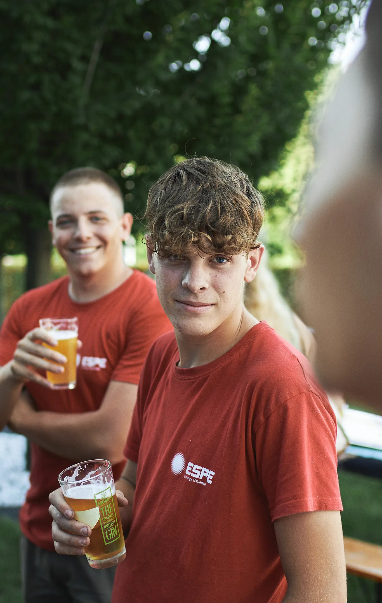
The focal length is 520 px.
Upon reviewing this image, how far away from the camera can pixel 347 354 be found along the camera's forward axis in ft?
1.37

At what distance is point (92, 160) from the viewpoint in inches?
179

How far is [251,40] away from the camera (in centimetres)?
488

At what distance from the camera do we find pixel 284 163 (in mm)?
6016

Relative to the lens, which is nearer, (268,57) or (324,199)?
(324,199)

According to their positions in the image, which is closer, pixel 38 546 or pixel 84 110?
pixel 38 546

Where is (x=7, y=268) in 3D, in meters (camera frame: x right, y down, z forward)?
(-4.02, -0.73, 11.47)

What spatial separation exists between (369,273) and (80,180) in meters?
2.68

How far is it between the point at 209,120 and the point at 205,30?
2.84ft

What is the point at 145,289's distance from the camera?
2.80m

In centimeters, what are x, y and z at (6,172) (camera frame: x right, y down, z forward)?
(-186, -131, 527)

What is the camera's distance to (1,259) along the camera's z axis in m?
7.34

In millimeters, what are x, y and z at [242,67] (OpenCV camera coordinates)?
(510, -2308, 5168)

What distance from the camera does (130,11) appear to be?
4.14 m

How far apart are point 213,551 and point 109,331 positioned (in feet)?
4.53

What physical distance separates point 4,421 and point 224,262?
5.23 feet

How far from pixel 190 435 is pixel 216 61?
13.1 feet

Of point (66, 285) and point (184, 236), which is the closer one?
point (184, 236)

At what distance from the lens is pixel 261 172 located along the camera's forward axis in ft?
18.5

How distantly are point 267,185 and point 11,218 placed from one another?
9.68 ft

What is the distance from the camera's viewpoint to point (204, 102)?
5.19m

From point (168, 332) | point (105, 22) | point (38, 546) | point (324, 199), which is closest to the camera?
point (324, 199)

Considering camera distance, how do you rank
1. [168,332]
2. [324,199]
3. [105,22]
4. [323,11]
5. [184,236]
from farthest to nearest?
[323,11] > [105,22] > [168,332] > [184,236] > [324,199]
